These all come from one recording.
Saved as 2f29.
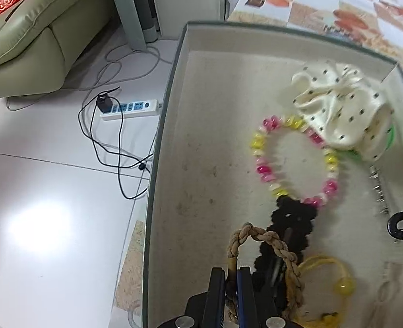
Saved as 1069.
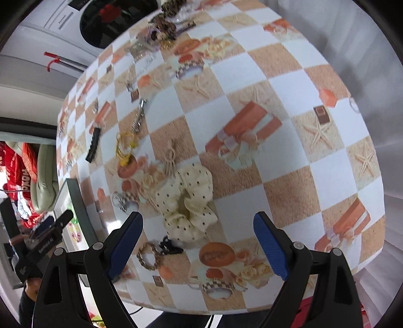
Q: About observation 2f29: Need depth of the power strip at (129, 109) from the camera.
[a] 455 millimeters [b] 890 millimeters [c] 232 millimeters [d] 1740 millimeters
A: [b]
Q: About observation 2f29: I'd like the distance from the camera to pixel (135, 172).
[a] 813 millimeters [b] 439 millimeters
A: [a]
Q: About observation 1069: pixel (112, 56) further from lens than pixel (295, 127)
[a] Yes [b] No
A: [a]
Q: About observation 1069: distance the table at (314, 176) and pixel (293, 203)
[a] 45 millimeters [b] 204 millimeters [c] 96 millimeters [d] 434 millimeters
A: [a]
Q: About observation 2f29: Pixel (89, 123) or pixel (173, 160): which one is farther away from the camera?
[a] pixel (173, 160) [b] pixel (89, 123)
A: [b]
